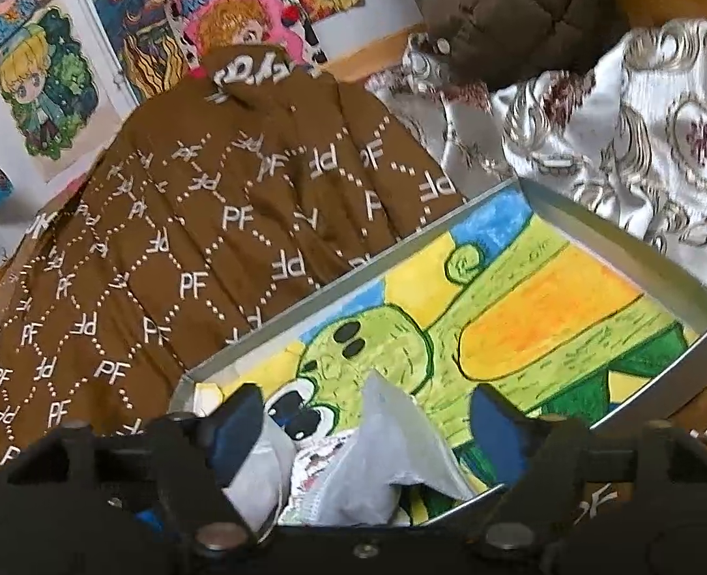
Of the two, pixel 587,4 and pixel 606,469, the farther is pixel 587,4.
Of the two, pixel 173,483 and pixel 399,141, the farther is pixel 399,141.
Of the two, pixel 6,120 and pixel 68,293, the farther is pixel 6,120.
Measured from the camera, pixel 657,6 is 361 mm away.
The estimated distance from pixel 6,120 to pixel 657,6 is 1285 mm.
